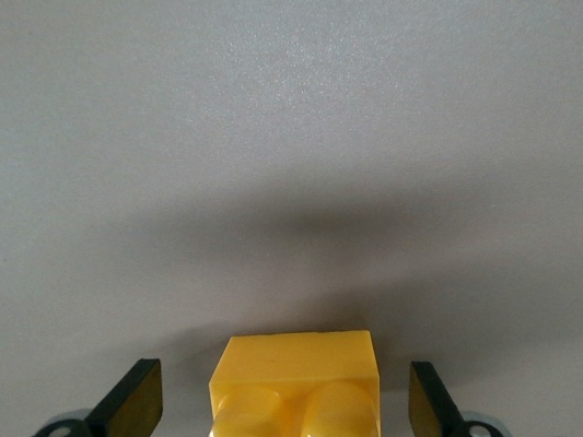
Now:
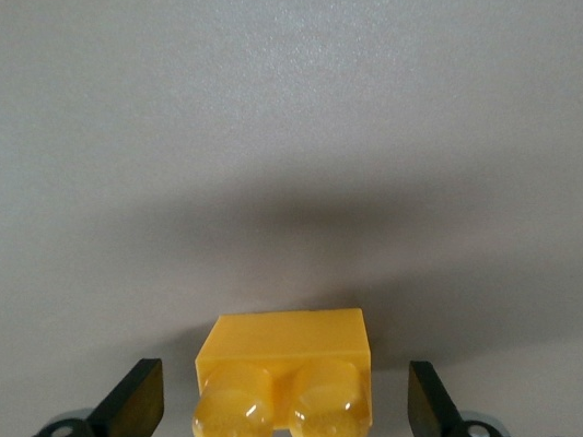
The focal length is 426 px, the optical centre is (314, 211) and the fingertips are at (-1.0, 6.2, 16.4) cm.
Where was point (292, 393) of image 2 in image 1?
[303, 415]
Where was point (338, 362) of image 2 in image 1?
[348, 385]
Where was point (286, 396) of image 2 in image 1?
[296, 417]
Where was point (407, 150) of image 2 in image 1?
[410, 160]
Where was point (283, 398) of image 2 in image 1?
[294, 419]
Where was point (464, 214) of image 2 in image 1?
[467, 224]
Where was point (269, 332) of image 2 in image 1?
[280, 354]
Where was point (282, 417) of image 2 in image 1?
out of view
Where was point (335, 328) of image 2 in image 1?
[344, 351]
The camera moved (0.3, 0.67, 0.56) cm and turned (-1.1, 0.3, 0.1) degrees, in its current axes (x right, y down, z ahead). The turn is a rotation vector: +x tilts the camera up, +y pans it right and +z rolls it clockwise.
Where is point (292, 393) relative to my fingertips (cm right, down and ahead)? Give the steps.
In image 1: (303, 415)
Lens distortion: small
Corrected for the turn = (303, 415) rotated by (1.1, -0.3, -0.1) degrees = (301, 405)
Parallax in y = 405 - 393 = 12 px
Pixels from centre = 405 - 211 = 194 px
Depth = (focal length * move down - pixels from centre * move ahead) / parallax = (426 * 0.67 - 194 * 0.56) / 12 = (285.42 - 108.64) / 12 = 176.78 / 12 = 14.7 cm
Right of the camera = (x - centre x) * depth / focal length = (292 - 314) * 14.7 / 426 = -0.8 cm
Down from the camera = (y - centre y) * depth / focal length = (393 - 211) * 14.7 / 426 = 6.3 cm
From the fingertips = (right, down, depth) - fingertips = (-0.8, 6.3, 14.7) - (-1.0, 6.2, 16.4) = (0.2, 0.1, -1.7) cm
If I closed now, would that point be between the fingertips? yes
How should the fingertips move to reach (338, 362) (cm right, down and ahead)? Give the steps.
In image 1: (348, 385)
Lens distortion: small, but the parallax is too slight for a reliable depth
Depth by eye: about 14.8 cm
Right of the camera = (x - centre x) * depth / focal length = (338 - 314) * 14.8 / 426 = 0.8 cm
Down from the camera = (y - centre y) * depth / focal length = (362 - 211) * 14.8 / 426 = 5.2 cm
From the fingertips = (right, down, depth) - fingertips = (0.8, 5.2, 14.8) - (-1.0, 6.2, 16.4) = (1.8, -1.0, -1.6) cm
If I closed now, would that point be between the fingertips? maybe
